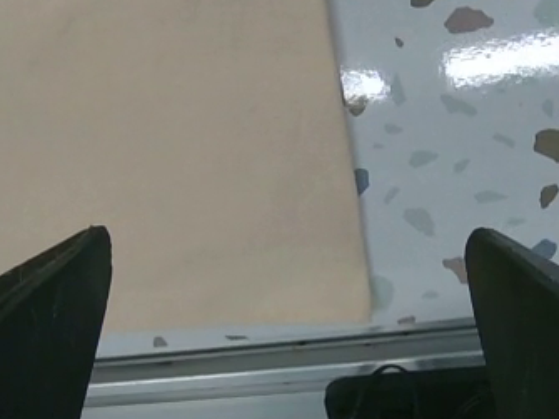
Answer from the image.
### Camera distance of the spot at pixel (366, 121)?
A) 317 millimetres
B) 148 millimetres
A) 317 millimetres

### Could you estimate how far the spot at pixel (279, 371) is from the camera?
A) 188 millimetres
B) 799 millimetres
C) 92 millimetres
D) 388 millimetres
D) 388 millimetres

### What's the length of the vector from the spot at pixel (366, 121) to the spot at pixel (29, 124)?
A) 250 millimetres
B) 173 millimetres
B) 173 millimetres

### I'd like the distance from the camera to the spot at pixel (105, 401).
A) 419 millimetres
B) 127 millimetres
C) 231 millimetres
A) 419 millimetres

### What's the distance from my viewpoint to the spot at pixel (27, 157)?
A) 226 millimetres
B) 825 millimetres
C) 536 millimetres
D) 348 millimetres
D) 348 millimetres

### What is the depth value of the spot at pixel (29, 124)?
A) 544 millimetres
B) 339 millimetres
B) 339 millimetres

